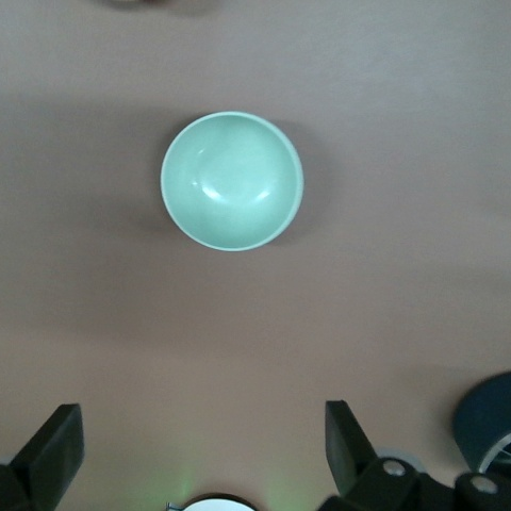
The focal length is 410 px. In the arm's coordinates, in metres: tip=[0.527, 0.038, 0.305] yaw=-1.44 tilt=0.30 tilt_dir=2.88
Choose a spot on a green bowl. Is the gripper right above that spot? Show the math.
Green bowl: at (231, 170)
Where the gripper would land: (250, 208)
Error right in the picture: about -0.020 m
Error up in the picture: about 0.038 m
Picture right, in the arm's axes = (cos(yaw), sin(yaw)) = (cos(-1.44), sin(-1.44)) = (0.130, -0.991)
Picture up, in the arm's axes = (-sin(yaw), cos(yaw)) = (0.991, 0.130)
Move = error right * picture right + error up * picture up = -0.020 * (0.130, -0.991) + 0.038 * (0.991, 0.130) = (0.035, 0.025) m
Target = tip + move = (0.527, 0.038) + (0.035, 0.025) = (0.562, 0.063) m
Length of the move = sqrt(0.035^2 + 0.025^2) = 0.043 m
Lined up (within 0.02 m)? 0.043 >= 0.02, so no
